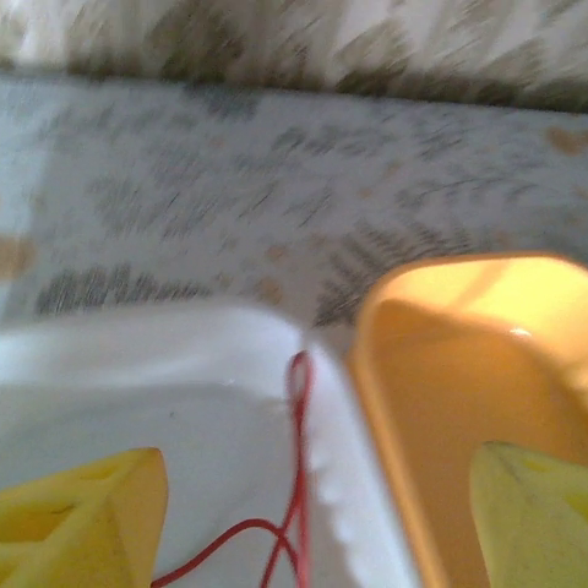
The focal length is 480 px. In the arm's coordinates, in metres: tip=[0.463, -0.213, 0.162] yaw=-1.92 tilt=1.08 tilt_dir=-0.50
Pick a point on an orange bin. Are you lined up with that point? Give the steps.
Orange bin: pixel (521, 349)
Where the gripper would land if lowered vertically: (232, 551)
Gap right in the image ≈ 0.168 m
Gap up in the image ≈ 0.114 m
Image right, in the arm's axes = (cos(yaw), sin(yaw)) = (cos(-1.92), sin(-1.92)) = (-0.342, -0.940)
Image up, in the arm's axes = (-sin(yaw), cos(yaw)) = (0.940, -0.342)
Move = gap right × image right + gap up × image up = 0.168 × (-0.342, -0.940) + 0.114 × (0.940, -0.342) = (0.050, -0.197) m
Target = tip + move = (0.463, -0.213) + (0.050, -0.197) = (0.513, -0.410) m
Distance to move = √(0.050² + (-0.197)²) = 0.203 m
Lined up (within 0.02 m)? 0.203 ≥ 0.02, so no
